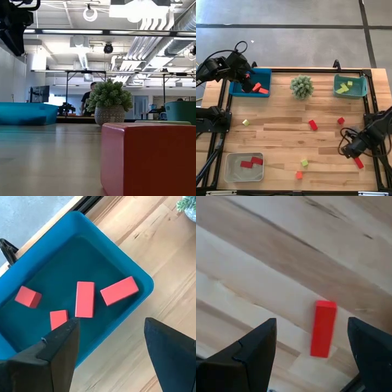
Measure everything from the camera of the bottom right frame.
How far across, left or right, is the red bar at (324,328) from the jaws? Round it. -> 2 cm right.
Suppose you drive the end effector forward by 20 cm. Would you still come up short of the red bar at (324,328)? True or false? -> False.
